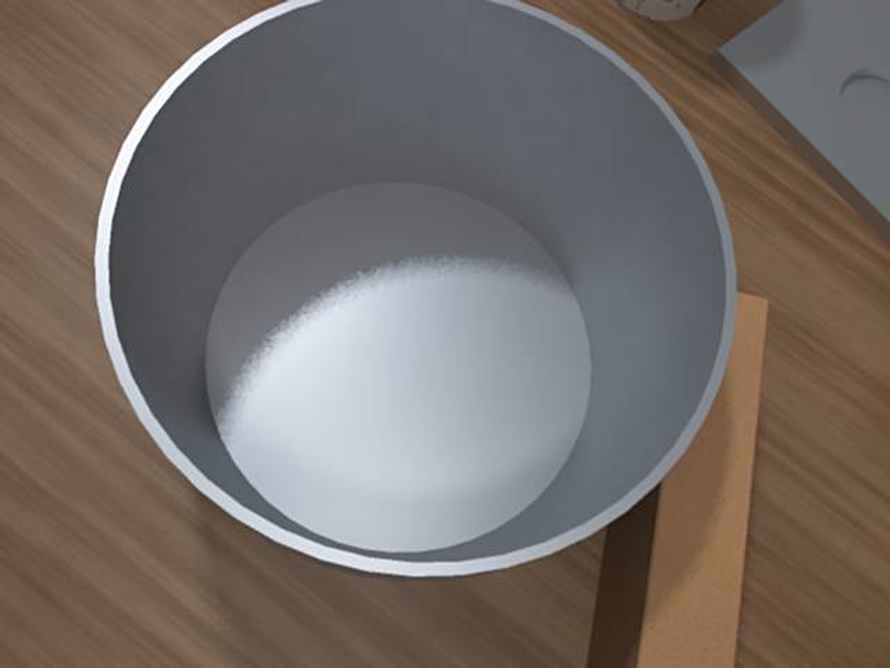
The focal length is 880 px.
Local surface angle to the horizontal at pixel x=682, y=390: 89 deg
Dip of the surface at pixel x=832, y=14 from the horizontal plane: 0 deg
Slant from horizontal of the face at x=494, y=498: 0 deg
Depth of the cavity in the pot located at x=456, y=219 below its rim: 10.9 cm
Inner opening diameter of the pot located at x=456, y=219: 18.0 cm
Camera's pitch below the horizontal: 70 deg
